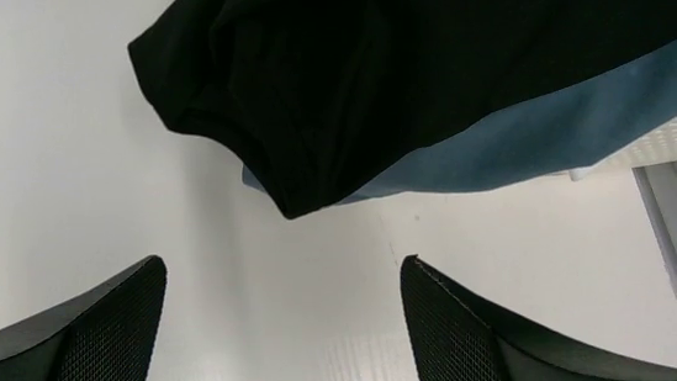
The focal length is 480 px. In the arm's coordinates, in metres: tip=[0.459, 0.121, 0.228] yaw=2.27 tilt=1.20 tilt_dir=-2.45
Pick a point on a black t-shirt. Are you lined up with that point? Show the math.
Black t-shirt: at (356, 48)
Where the gripper would land if lowered vertically: (278, 321)
Offset right in the picture ≈ 0.030 m
Offset up in the picture ≈ 0.092 m
Picture right, in the arm's axes = (cos(yaw), sin(yaw)) = (cos(2.27), sin(2.27)) = (-0.644, 0.765)
Picture up, in the arm's axes = (-sin(yaw), cos(yaw)) = (-0.765, -0.644)
Move = offset right × picture right + offset up × picture up = 0.030 × (-0.644, 0.765) + 0.092 × (-0.765, -0.644) = (-0.090, -0.036) m
Goal = tip + move = (0.459, 0.121) + (-0.090, -0.036) = (0.369, 0.085) m
Distance to move = √((-0.090)² + (-0.036)²) = 0.097 m
Lined up (within 0.02 m)? 0.097 ≥ 0.02, so no
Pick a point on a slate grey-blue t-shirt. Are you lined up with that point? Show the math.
Slate grey-blue t-shirt: at (529, 138)
Where the gripper would land if lowered vertically: (278, 321)
Offset right in the picture ≈ 0.097 m
Offset up in the picture ≈ 0.055 m
Picture right, in the arm's axes = (cos(yaw), sin(yaw)) = (cos(2.27), sin(2.27)) = (-0.644, 0.765)
Picture up, in the arm's axes = (-sin(yaw), cos(yaw)) = (-0.765, -0.644)
Move = offset right × picture right + offset up × picture up = 0.097 × (-0.644, 0.765) + 0.055 × (-0.765, -0.644) = (-0.105, 0.039) m
Goal = tip + move = (0.459, 0.121) + (-0.105, 0.039) = (0.354, 0.160) m
Distance to move = √((-0.105)² + 0.039²) = 0.112 m
Lined up (within 0.02 m)? 0.112 ≥ 0.02, so no
